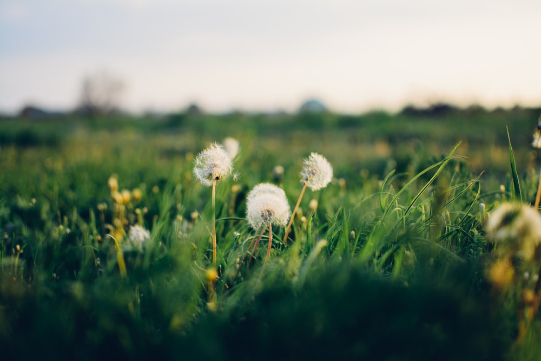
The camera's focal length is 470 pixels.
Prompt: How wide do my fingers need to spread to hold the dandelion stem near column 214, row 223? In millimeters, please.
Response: Around 3 millimeters, I'd say.

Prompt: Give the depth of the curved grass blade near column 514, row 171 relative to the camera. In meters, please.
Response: I'd say 0.479 meters.

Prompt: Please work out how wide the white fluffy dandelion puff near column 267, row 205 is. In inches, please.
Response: Around 1.9 inches, I'd say.

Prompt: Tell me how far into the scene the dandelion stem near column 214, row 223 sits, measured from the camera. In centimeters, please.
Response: It's about 45.1 centimeters away.

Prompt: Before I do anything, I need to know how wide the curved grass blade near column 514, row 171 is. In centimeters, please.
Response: Around 0.5 centimeters, I'd say.

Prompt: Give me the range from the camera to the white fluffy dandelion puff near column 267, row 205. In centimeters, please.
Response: It's roughly 47.2 centimeters from the lens.

